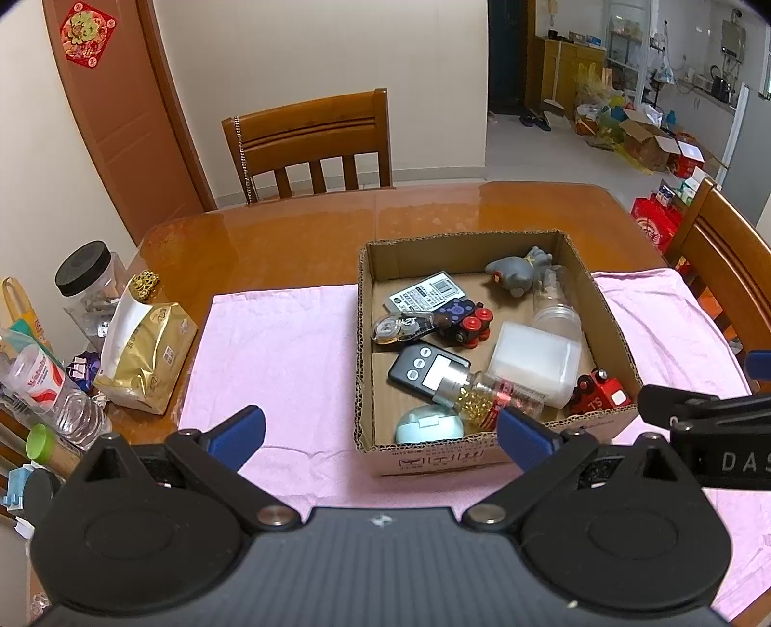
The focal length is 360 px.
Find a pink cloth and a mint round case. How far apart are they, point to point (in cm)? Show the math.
Pink cloth: at (279, 347), depth ~ 40.8 cm
Mint round case: at (429, 425), depth ~ 29.8 cm
Difference in the image plane ~ 17.1 cm
Depth difference = 40.8 - 29.8 = 11.0 cm
Distance = sqrt(difference in the image plane**2 + depth difference**2) = sqrt(17.1**2 + 11.0**2) = 20.3 cm
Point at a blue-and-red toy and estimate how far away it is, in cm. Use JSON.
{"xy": [460, 321], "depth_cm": 35.5}
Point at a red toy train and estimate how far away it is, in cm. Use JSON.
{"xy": [600, 391], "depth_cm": 26.7}
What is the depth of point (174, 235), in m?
0.604
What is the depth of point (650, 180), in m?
2.091
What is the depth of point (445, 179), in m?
2.117
